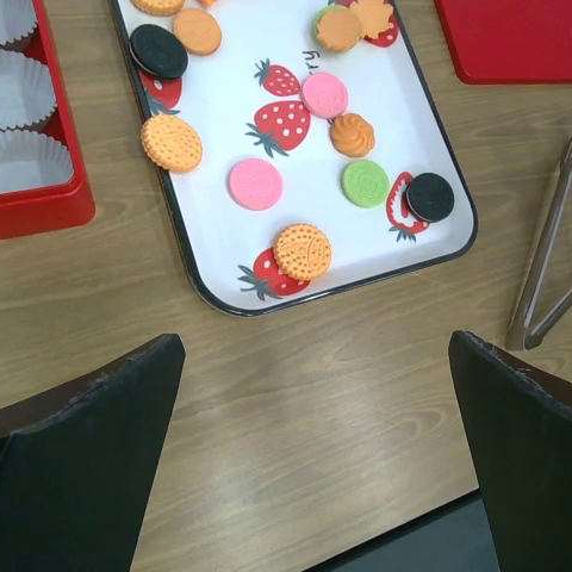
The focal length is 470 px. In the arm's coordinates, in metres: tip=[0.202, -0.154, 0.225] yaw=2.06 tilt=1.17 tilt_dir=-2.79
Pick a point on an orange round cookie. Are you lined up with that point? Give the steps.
Orange round cookie: at (198, 30)
Going straight down, the gripper lands at: (233, 386)
Error right in the picture ≈ -0.044 m
Error up in the picture ≈ 0.299 m
Picture right, in the arm's axes = (cos(yaw), sin(yaw)) = (cos(2.06), sin(2.06)) = (-0.470, 0.883)
Picture up, in the arm's axes = (-sin(yaw), cos(yaw)) = (-0.883, -0.470)
Move = error right × picture right + error up × picture up = -0.044 × (-0.470, 0.883) + 0.299 × (-0.883, -0.470) = (-0.243, -0.179) m
Goal = tip + move = (0.202, -0.154) + (-0.243, -0.179) = (-0.041, -0.333) m
Distance to move = √((-0.243)² + (-0.179)²) = 0.302 m
Lined up (within 0.02 m)? 0.302 ≥ 0.02, so no
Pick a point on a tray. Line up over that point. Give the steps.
Tray: at (380, 243)
Going straight down, the gripper lands at: (233, 386)
Error right in the picture ≈ 0.123 m
Error up in the picture ≈ 0.123 m
Picture right, in the arm's axes = (cos(yaw), sin(yaw)) = (cos(2.06), sin(2.06)) = (-0.470, 0.883)
Picture up, in the arm's axes = (-sin(yaw), cos(yaw)) = (-0.883, -0.470)
Move = error right × picture right + error up × picture up = 0.123 × (-0.470, 0.883) + 0.123 × (-0.883, -0.470) = (-0.166, 0.051) m
Goal = tip + move = (0.202, -0.154) + (-0.166, 0.051) = (0.036, -0.103) m
Distance to move = √((-0.166)² + 0.051²) = 0.174 m
Already lined up (within 0.02 m)? 0.174 ≥ 0.02, so no
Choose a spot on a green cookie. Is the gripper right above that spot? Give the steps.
Green cookie: at (365, 179)
Going straight down, the gripper lands at: (233, 386)
Error right in the picture ≈ 0.109 m
Error up in the picture ≈ 0.182 m
Picture right, in the arm's axes = (cos(yaw), sin(yaw)) = (cos(2.06), sin(2.06)) = (-0.470, 0.883)
Picture up, in the arm's axes = (-sin(yaw), cos(yaw)) = (-0.883, -0.470)
Move = error right × picture right + error up × picture up = 0.109 × (-0.470, 0.883) + 0.182 × (-0.883, -0.470) = (-0.212, 0.011) m
Goal = tip + move = (0.202, -0.154) + (-0.212, 0.011) = (-0.010, -0.143) m
Distance to move = √((-0.212)² + 0.011²) = 0.212 m
Lined up (within 0.02 m)? 0.212 ≥ 0.02, so no
